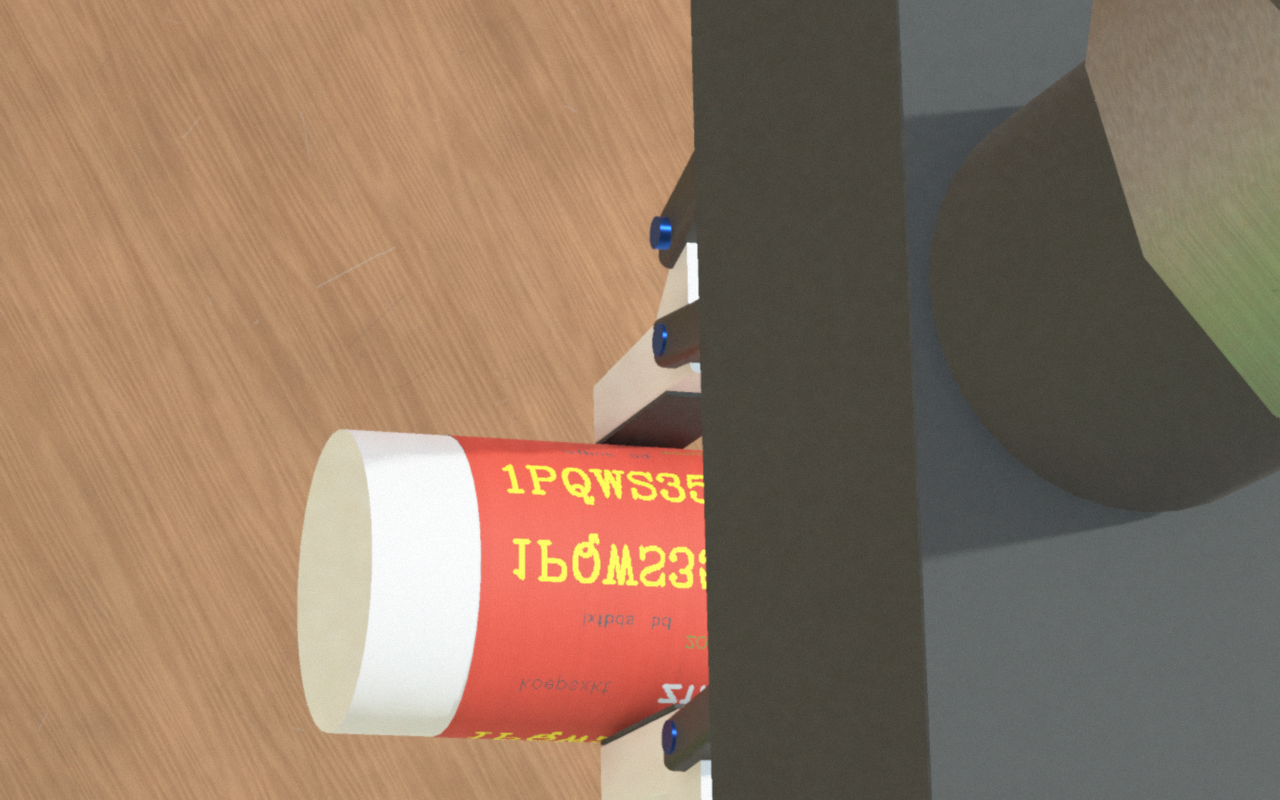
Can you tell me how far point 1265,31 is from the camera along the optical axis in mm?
279

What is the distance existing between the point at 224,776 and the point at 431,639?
1.018 meters

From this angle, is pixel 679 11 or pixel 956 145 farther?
pixel 679 11

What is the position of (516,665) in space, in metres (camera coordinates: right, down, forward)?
(-0.017, 0.036, 0.497)

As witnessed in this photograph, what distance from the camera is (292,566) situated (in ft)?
4.900

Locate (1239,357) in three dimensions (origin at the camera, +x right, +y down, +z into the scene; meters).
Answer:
(0.049, -0.003, 0.301)

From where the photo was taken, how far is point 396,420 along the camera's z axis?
1494mm

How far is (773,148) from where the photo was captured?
0.415 meters

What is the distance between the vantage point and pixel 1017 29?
1.269 feet

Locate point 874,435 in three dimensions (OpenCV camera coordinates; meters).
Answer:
(0.024, 0.004, 0.381)

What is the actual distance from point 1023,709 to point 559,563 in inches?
5.48

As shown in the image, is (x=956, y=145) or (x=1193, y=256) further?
(x=956, y=145)

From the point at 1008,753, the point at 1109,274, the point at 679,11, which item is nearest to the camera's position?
the point at 1109,274

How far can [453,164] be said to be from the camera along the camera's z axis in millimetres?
1494

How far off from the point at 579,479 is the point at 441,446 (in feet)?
0.064

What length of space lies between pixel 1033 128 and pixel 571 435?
1140mm

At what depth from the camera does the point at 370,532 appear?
0.491 metres

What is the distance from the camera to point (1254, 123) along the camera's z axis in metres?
0.283

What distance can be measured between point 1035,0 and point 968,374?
4.5cm

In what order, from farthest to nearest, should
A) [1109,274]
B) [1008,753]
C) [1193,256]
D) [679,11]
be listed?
[679,11]
[1008,753]
[1109,274]
[1193,256]

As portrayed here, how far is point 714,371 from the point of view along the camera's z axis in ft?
1.407

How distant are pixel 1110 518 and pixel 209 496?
114.0 cm
